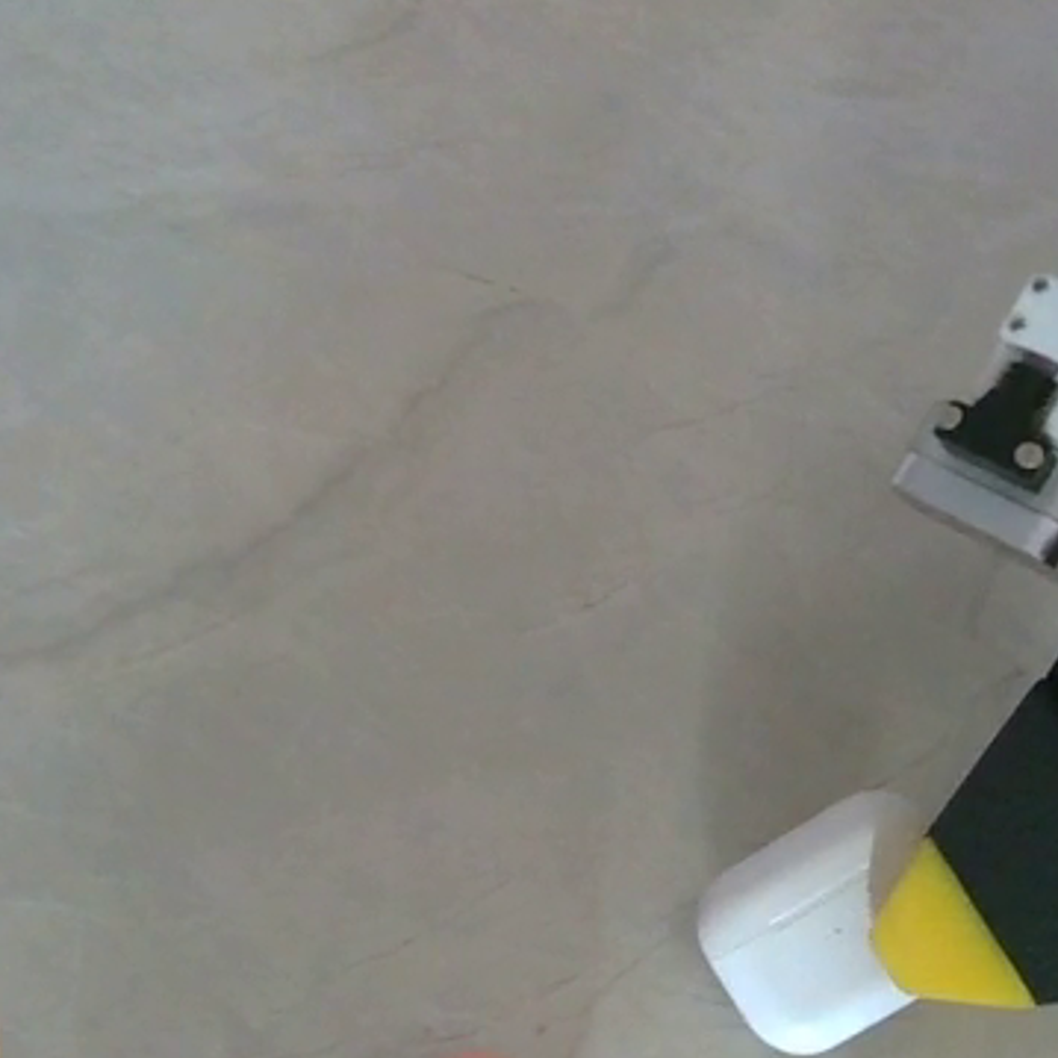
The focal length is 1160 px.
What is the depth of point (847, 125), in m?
0.442
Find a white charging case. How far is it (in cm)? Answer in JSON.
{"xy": [788, 918], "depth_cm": 25.6}
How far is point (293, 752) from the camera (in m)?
0.278
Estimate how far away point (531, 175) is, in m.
0.390
